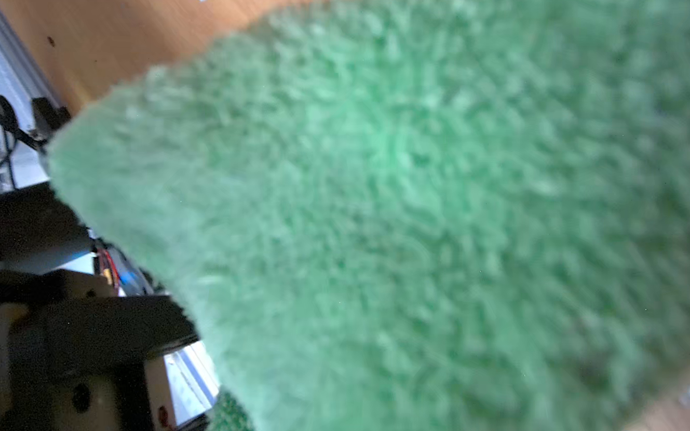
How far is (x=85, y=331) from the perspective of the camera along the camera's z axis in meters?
0.092

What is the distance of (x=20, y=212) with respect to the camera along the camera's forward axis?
0.826 ft

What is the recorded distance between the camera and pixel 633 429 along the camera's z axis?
8.8 centimetres

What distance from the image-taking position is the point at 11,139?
1.040 feet

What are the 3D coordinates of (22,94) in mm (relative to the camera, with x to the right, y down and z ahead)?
(-322, -113, 344)

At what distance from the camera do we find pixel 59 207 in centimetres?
26.9

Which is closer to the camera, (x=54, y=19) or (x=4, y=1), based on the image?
(x=54, y=19)

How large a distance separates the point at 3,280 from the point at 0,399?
28 millimetres

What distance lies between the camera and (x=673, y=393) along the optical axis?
0.258 feet

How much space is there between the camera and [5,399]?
9.0 centimetres

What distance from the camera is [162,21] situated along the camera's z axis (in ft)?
0.482

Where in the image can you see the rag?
[442, 193]

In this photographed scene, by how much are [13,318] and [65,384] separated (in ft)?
0.079

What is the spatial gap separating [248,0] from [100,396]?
11.8 cm

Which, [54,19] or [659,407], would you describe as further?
[54,19]

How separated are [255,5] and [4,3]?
1.136ft

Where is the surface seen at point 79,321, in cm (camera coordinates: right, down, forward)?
(-6.6, 2.4, 9.1)
